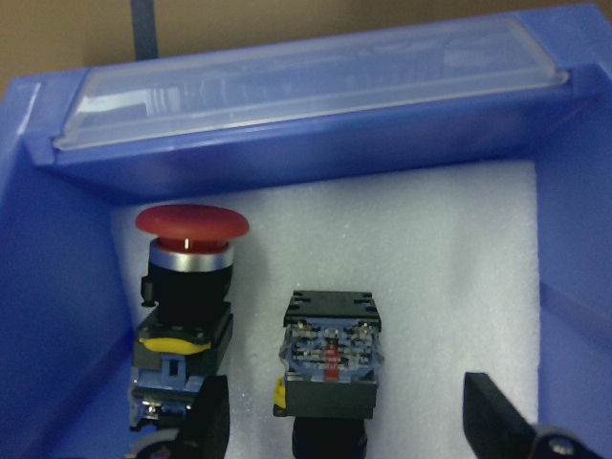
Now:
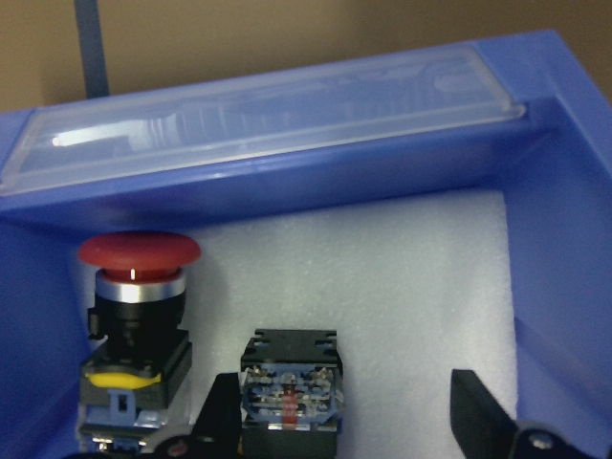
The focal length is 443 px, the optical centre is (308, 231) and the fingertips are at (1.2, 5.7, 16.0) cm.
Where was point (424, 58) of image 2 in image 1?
[466, 27]
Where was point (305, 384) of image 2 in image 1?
[348, 338]
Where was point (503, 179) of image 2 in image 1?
[535, 149]
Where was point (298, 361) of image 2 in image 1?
[342, 316]
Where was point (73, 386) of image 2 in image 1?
[116, 342]
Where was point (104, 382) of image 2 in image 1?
[158, 347]
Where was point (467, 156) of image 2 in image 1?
[507, 122]
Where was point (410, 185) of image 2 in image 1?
[447, 153]
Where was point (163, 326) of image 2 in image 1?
[212, 296]
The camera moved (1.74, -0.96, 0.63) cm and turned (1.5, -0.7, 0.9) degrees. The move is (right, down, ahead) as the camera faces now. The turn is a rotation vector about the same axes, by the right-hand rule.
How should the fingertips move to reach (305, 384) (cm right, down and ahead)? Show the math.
Same point in image 1: (348, 338)
Lens distortion: small
With the camera's turn undone = (348, 338) rotated by (-1.5, 0.7, -0.9) degrees = (356, 350)
Disparity in x = 356 - 305 = 51 px
Pixels from centre = 356 - 308 = 48 px
Depth = (focal length · move right - pixels from centre · move ahead) / disparity = (443 · 1.74 - 48 · 0.63) / 51 = (770.82 - 30.24) / 51 = 740.58 / 51 = 14.5 cm
Right of the camera = (x - centre x) · depth / focal length = (305 - 308) · 14.5 / 443 = -0.1 cm
Down from the camera = (y - centre y) · depth / focal length = (384 - 231) · 14.5 / 443 = 5.0 cm
Offset = (right, down, depth) - fingertips = (-0.1, 5.0, 14.5) - (1.2, 5.7, 16.0) = (-1.3, -0.7, -1.5) cm
Between the fingers? yes
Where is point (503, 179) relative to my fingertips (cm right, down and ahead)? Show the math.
Same point in image 1: (535, 149)
Lens distortion: small
With the camera's turn undone = (535, 149) rotated by (-1.5, 0.7, -0.9) degrees = (540, 157)
Disparity in x = 540 - 503 = 37 px
Pixels from centre = 540 - 308 = 232 px
Depth = (focal length · move right - pixels from centre · move ahead) / disparity = (443 · 1.74 - 232 · 0.63) / 37 = (770.82 - 146.16) / 37 = 624.66 / 37 = 16.9 cm
Right of the camera = (x - centre x) · depth / focal length = (503 - 308) · 16.9 / 443 = 7.4 cm
Down from the camera = (y - centre y) · depth / focal length = (179 - 231) · 16.9 / 443 = -2.0 cm
Offset = (right, down, depth) - fingertips = (7.4, -2.0, 16.9) - (1.2, 5.7, 16.0) = (6.2, -7.7, 0.9) cm
Between the fingers? no
